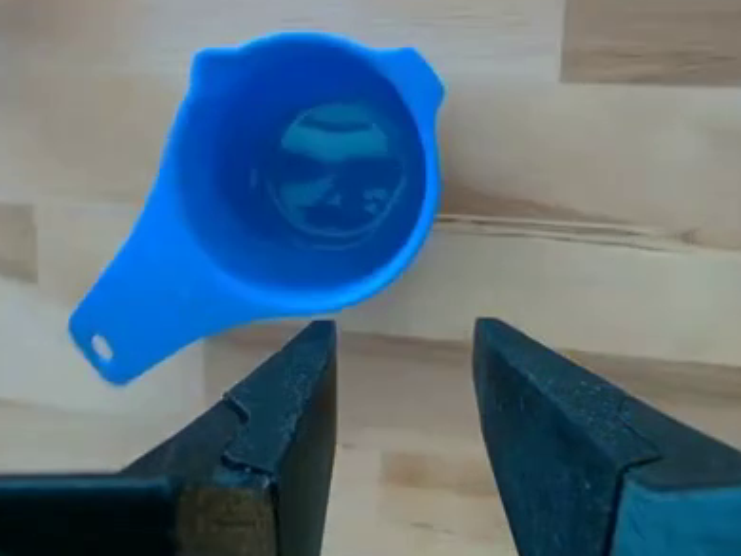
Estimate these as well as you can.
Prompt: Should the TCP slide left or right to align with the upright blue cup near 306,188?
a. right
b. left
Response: b.

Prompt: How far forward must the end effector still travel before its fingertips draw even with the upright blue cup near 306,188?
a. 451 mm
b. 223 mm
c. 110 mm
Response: c.

